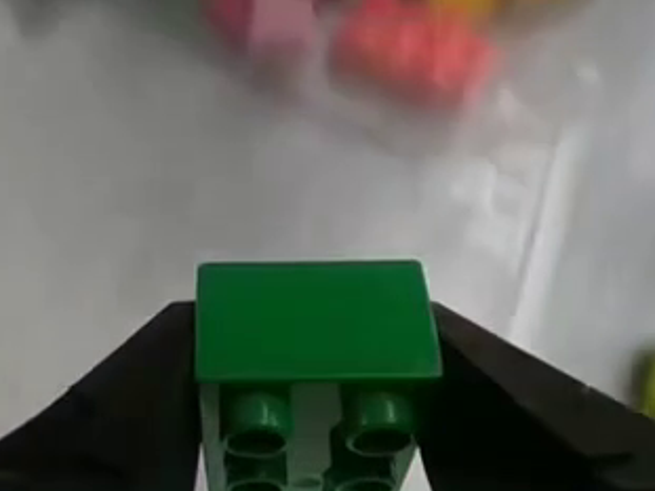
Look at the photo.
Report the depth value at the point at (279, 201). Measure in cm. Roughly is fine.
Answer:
It's 29cm away.
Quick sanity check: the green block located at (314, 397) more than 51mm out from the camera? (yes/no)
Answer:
yes
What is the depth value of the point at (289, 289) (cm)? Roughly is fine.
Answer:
10cm from the camera.
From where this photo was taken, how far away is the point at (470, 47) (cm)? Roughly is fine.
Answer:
The camera is 30cm from the point at (470, 47).
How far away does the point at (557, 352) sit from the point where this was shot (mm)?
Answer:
Approximately 279mm.
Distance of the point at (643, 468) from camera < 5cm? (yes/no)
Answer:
no
